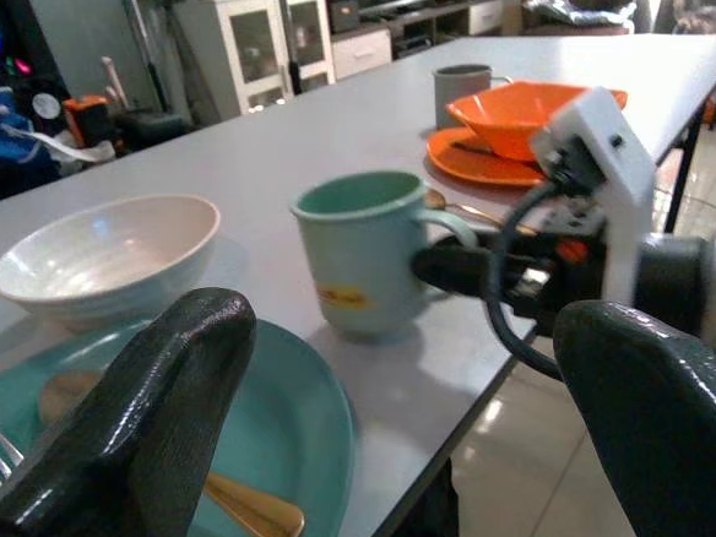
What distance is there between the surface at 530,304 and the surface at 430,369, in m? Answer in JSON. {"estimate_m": 0.085}
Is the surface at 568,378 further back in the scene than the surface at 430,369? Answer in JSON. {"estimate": false}
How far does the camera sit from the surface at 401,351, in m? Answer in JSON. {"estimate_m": 0.305}
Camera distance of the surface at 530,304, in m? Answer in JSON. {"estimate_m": 0.225}
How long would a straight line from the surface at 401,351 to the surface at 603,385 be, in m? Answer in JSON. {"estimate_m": 0.223}
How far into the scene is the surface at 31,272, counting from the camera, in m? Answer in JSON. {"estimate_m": 0.344}
